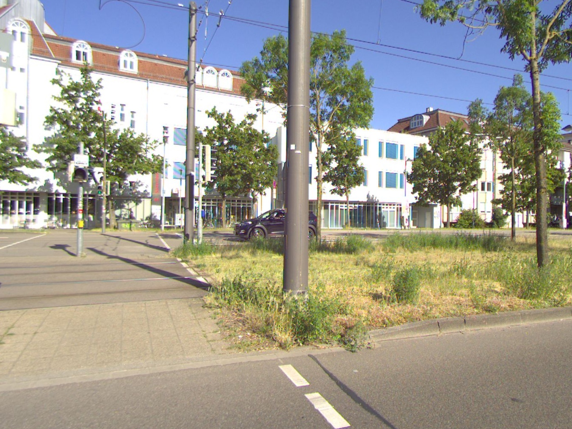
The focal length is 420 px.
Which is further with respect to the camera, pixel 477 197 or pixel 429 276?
pixel 477 197

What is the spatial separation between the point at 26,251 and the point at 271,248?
810cm

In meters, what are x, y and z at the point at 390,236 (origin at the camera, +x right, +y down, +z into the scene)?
(3.98, 0.82, 15.73)

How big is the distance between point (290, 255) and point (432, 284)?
123 inches

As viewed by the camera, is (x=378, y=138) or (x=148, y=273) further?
(x=378, y=138)

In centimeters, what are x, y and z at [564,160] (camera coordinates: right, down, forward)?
(4757, -885, 6902)

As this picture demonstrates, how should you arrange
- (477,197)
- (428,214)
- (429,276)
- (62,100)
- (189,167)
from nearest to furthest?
(429,276), (189,167), (62,100), (428,214), (477,197)

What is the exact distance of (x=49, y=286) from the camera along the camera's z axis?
24.6 ft

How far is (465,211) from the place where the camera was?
5470 centimetres

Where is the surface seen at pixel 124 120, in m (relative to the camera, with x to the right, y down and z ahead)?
(-15.07, -8.46, 39.76)

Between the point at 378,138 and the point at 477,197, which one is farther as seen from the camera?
the point at 477,197

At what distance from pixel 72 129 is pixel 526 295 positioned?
112ft

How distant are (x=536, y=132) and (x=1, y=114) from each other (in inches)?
322

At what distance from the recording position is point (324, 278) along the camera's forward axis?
8.04m

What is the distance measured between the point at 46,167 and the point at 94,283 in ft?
97.5

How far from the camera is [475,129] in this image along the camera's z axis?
63.4 ft

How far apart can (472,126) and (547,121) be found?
12.9 metres

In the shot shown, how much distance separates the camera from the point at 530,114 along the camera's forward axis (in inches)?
297

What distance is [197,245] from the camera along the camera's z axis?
1300 cm

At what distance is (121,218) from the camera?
3348cm

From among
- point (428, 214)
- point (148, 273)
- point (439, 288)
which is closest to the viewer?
point (439, 288)

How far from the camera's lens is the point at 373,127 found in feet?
154

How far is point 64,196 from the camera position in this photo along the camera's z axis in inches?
1625
